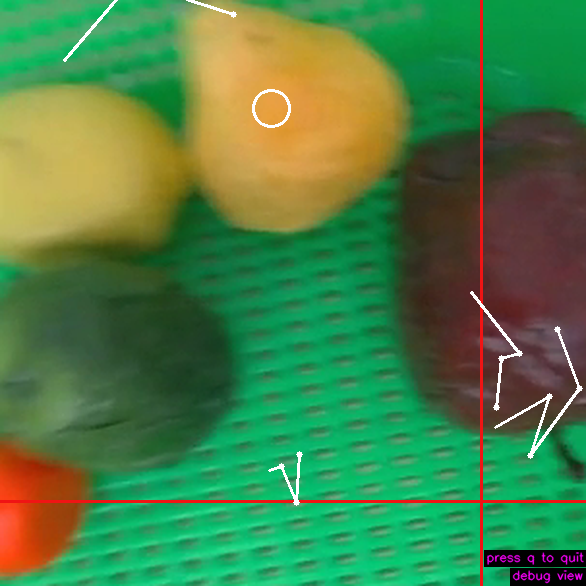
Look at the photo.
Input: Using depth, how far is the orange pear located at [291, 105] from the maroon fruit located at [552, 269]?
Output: About 72 millimetres
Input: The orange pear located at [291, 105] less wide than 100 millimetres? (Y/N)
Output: Y
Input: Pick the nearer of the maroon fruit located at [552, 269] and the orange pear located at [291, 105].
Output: The maroon fruit
